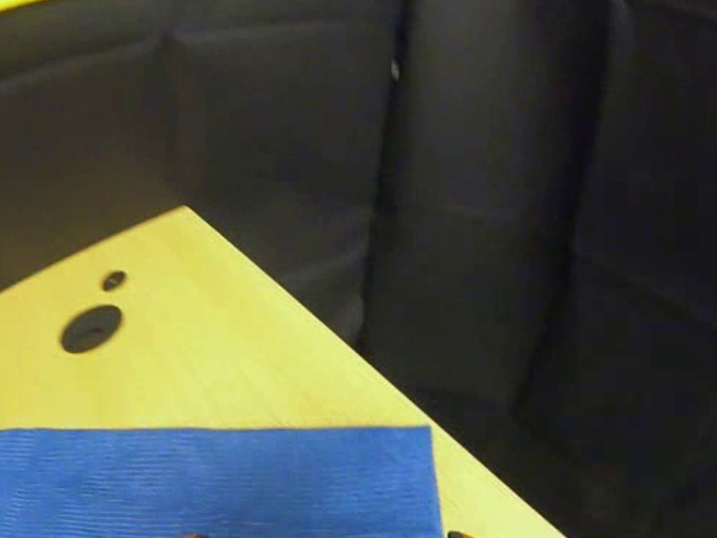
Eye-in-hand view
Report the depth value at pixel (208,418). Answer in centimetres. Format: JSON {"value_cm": 22.2}
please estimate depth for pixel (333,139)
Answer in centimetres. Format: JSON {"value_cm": 52.1}
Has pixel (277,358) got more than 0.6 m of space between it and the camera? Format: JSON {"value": false}
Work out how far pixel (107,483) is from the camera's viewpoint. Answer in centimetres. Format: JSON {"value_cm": 18.3}
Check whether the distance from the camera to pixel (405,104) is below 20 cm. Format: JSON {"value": false}
